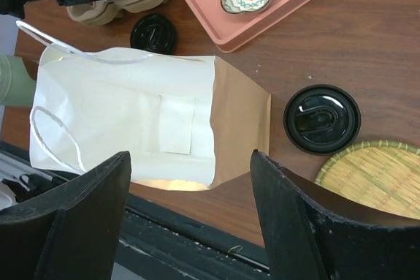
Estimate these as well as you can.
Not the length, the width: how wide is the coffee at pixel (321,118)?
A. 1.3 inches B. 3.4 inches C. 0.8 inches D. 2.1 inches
B. 3.4 inches
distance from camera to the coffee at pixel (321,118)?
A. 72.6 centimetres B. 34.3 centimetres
B. 34.3 centimetres
